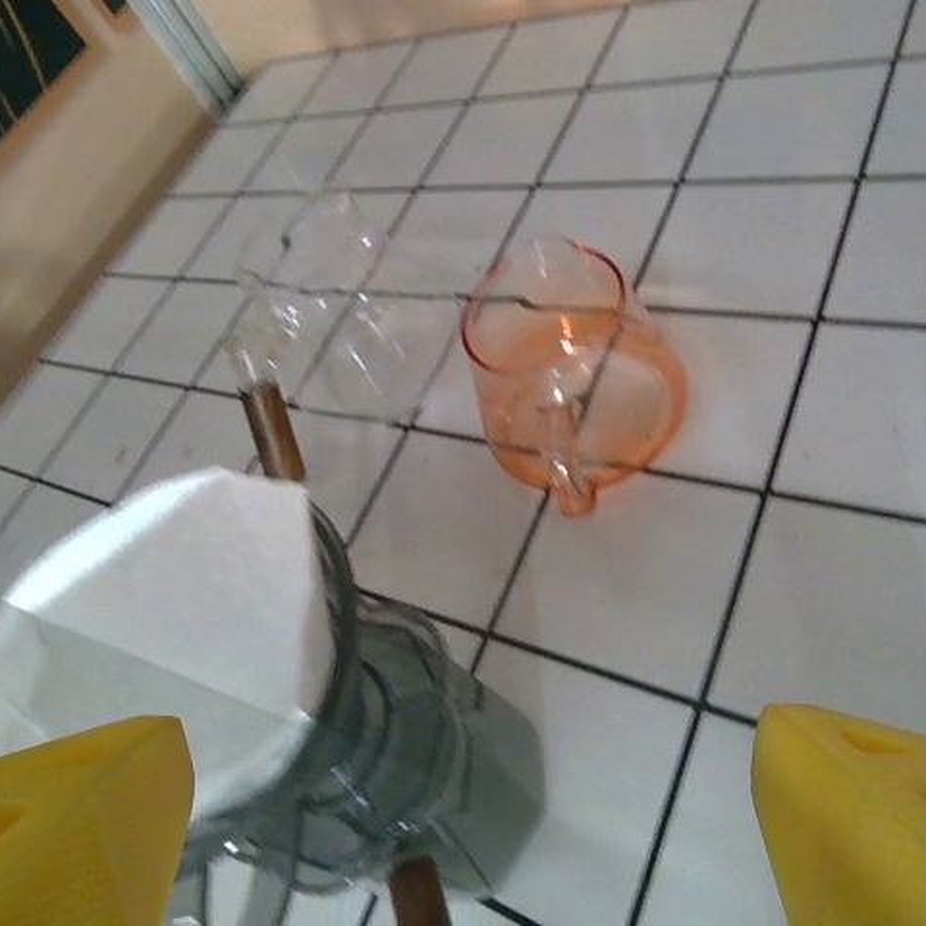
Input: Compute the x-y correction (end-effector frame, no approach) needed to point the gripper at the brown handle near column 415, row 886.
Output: Needs 0.5 inches to the left and 5.8 inches down to point at the brown handle near column 415, row 886.
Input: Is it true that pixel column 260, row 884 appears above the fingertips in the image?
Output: No.
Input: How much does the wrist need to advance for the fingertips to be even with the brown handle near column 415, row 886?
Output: 3.4 inches.
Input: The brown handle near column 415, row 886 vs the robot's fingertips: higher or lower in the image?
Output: In the image, the brown handle near column 415, row 886 appears lower than the robot's fingertips.
